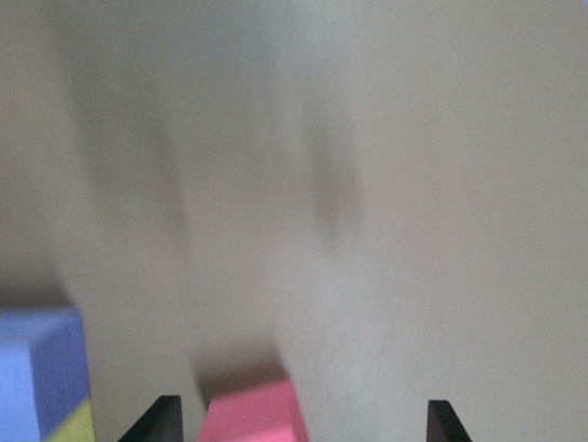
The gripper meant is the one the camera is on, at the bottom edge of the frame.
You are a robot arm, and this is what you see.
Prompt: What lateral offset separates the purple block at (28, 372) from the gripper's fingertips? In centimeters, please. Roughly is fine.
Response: 15 centimeters left

